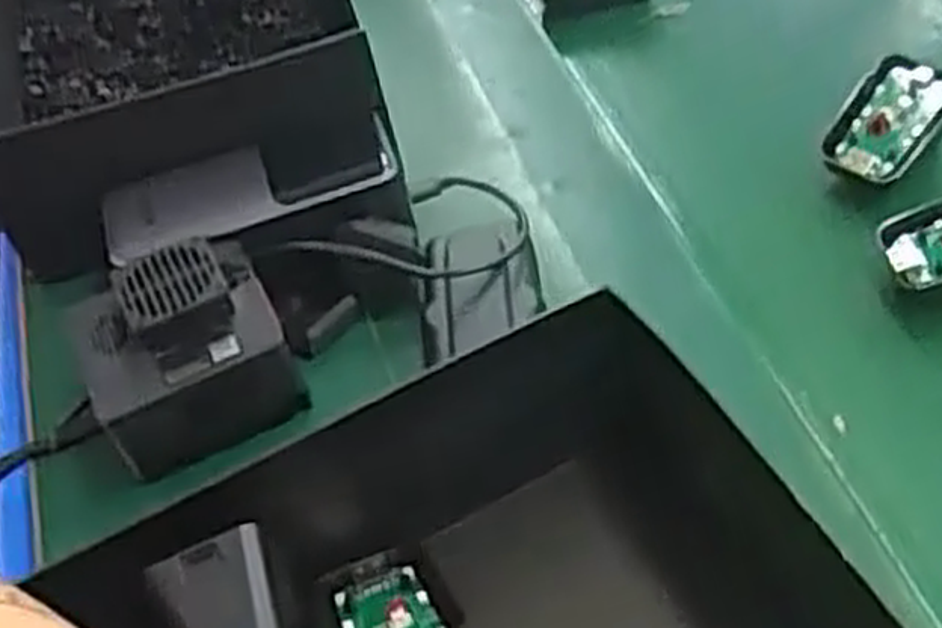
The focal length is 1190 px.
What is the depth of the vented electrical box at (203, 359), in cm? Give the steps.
Endpoints: (140, 256), (223, 450)
Physical size ≈ 8.7 cm
Apparent size = √((223 − 140)² + (450 − 256)²) = 211 px
Distance = focal length × physical size / apparent size = 1190 × 8.7 / 211 = 49.1 cm
